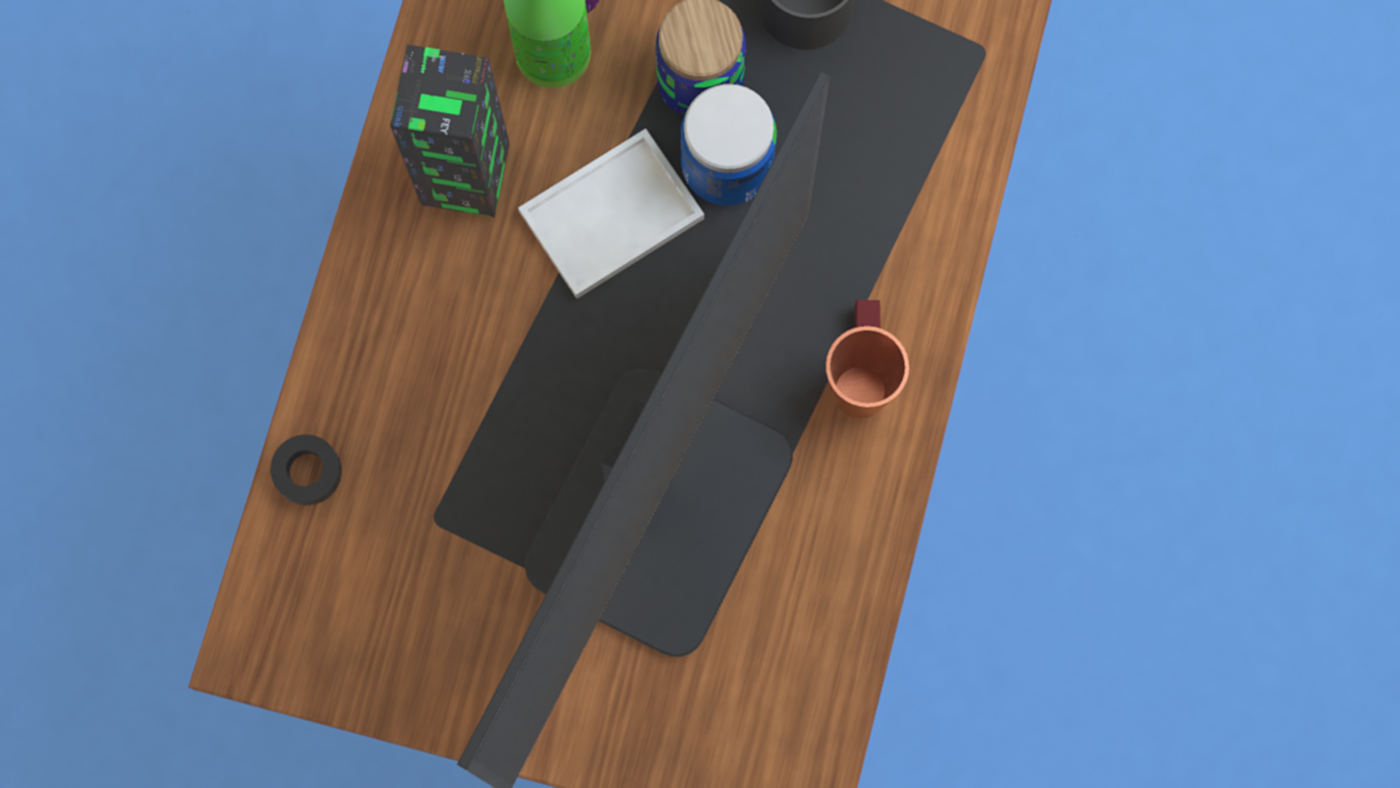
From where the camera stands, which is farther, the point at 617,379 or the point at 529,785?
the point at 529,785

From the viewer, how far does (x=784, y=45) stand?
212.0 centimetres

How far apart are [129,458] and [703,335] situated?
1329 mm

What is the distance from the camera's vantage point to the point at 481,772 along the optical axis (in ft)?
5.396

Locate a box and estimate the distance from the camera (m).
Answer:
(451, 130), 1.874 m

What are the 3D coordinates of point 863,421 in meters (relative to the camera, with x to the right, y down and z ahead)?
(0.144, 0.024, 2.042)

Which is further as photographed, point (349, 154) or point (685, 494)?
point (349, 154)

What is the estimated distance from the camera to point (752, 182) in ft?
6.672

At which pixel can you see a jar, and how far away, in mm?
[727, 144], 1991 mm

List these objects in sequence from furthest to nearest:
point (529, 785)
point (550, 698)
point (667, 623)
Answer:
1. point (529, 785)
2. point (667, 623)
3. point (550, 698)

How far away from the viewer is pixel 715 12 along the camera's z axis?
200.9 cm

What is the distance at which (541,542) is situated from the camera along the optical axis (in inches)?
79.07

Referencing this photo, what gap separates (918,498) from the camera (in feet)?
6.651

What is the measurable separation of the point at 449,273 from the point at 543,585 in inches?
11.66

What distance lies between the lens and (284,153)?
2888 mm

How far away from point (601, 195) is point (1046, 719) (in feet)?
3.257

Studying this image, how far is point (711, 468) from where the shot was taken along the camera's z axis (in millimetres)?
2023

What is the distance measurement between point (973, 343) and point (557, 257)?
90.3 cm

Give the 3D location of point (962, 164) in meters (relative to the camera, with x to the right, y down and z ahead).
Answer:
(0.237, -0.207, 2.095)
